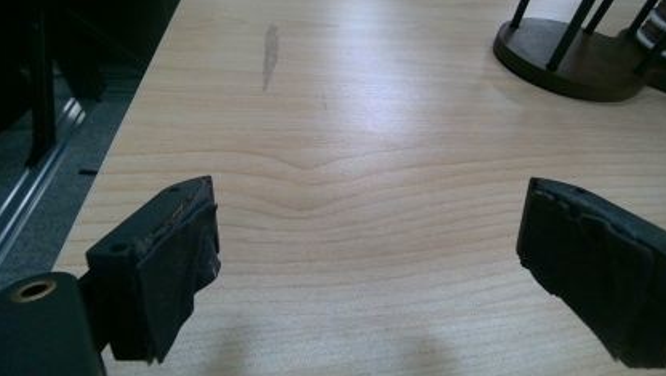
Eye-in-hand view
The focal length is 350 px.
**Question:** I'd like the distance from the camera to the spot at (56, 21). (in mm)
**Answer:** 1062 mm

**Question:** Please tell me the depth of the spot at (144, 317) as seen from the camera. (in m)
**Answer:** 0.065 m

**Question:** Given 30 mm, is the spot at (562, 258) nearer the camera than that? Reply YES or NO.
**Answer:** NO

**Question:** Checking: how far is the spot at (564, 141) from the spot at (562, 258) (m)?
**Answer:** 0.152 m

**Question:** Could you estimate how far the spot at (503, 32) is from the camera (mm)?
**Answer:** 271 mm

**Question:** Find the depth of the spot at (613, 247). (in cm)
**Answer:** 6.7 cm

